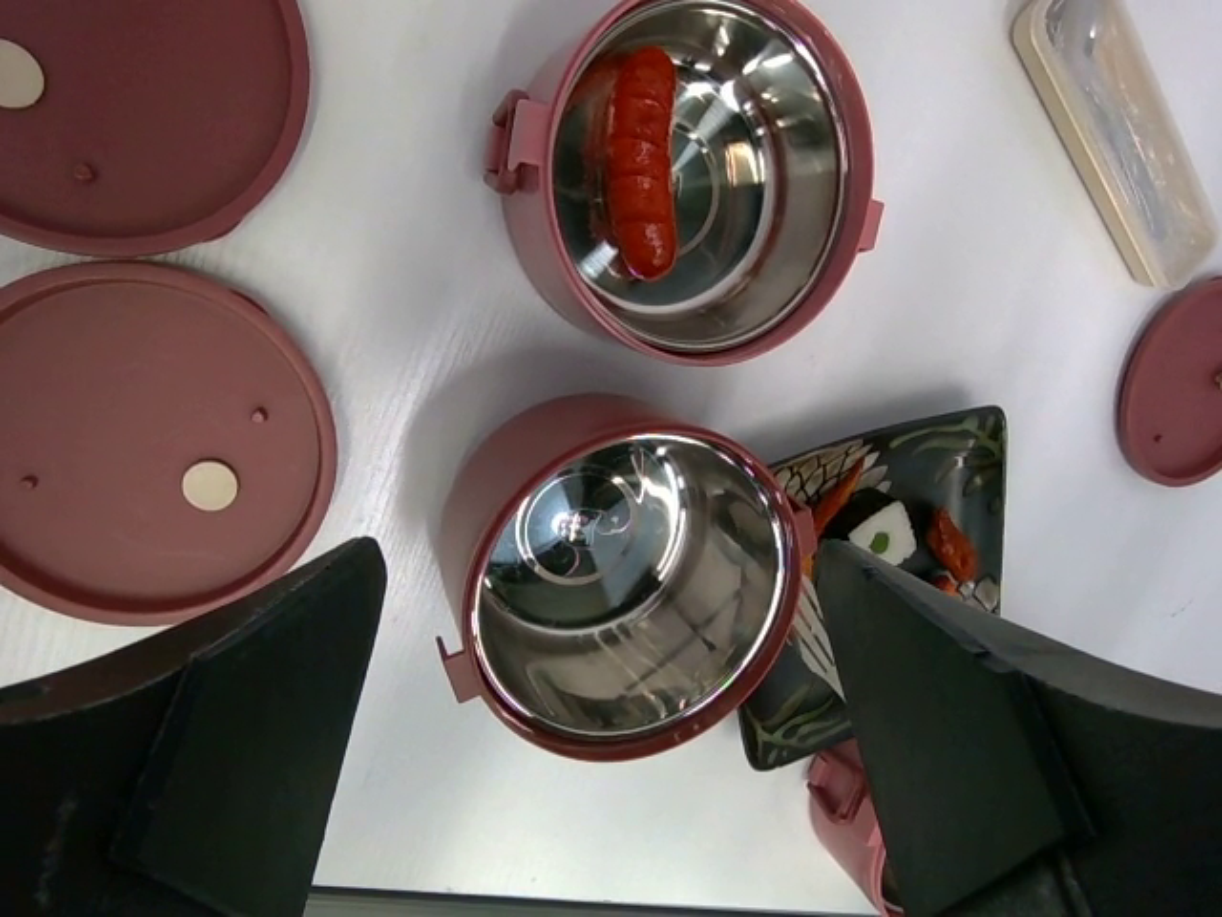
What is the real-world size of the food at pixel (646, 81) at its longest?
9.2 cm

